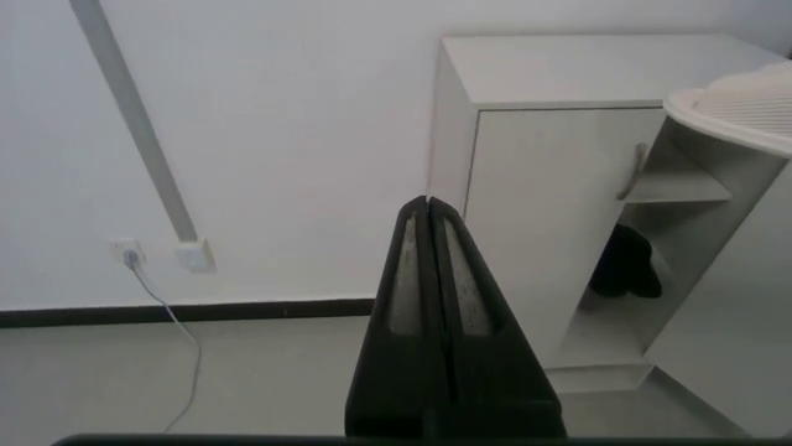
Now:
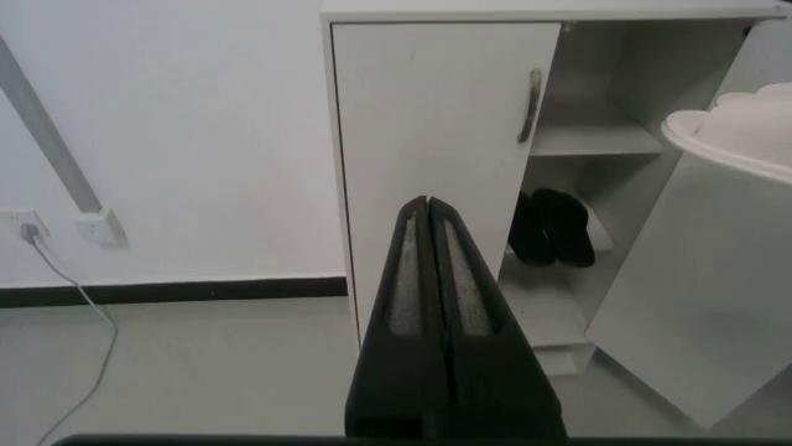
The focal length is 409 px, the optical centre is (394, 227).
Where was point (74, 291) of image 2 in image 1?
[162, 310]
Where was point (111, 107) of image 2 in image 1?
[223, 151]
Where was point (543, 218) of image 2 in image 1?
[610, 251]
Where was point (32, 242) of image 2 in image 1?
[132, 267]
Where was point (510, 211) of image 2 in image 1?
[599, 254]
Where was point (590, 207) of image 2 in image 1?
[652, 243]
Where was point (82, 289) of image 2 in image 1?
[169, 308]
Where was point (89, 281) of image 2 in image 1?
[177, 301]
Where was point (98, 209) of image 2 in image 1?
[195, 239]
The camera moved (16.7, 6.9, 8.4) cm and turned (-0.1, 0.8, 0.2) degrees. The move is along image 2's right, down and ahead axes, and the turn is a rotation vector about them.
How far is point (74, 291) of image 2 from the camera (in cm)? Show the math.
Same point in image 1: (162, 310)
Lens distortion: small
Without the rotation = (162, 310) rotated by (0.1, -0.8, -0.2) degrees = (155, 311)
Disparity in x = 155 - 74 = 81 px
Pixels from centre = 155 - 394 = -239 px
Depth = (focal length × move right - pixels from centre × move ahead) / disparity = (409 × 16.7 - (-239) × 8.4) / 81 = (6830.3 - (-2007.6)) / 81 = 8837.9 / 81 = 109.1 cm
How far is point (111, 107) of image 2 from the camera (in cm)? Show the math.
Same point in image 1: (223, 151)
Lens distortion: small
Without the rotation = (223, 151) rotated by (0.1, -0.8, -0.2) degrees = (216, 150)
Disparity in x = 216 - 111 = 105 px
Pixels from centre = 216 - 394 = -178 px
Depth = (focal length × move right - pixels from centre × move ahead) / disparity = (409 × 16.7 - (-178) × 8.4) / 105 = (6830.3 - (-1495.2)) / 105 = 8325.5 / 105 = 79.3 cm
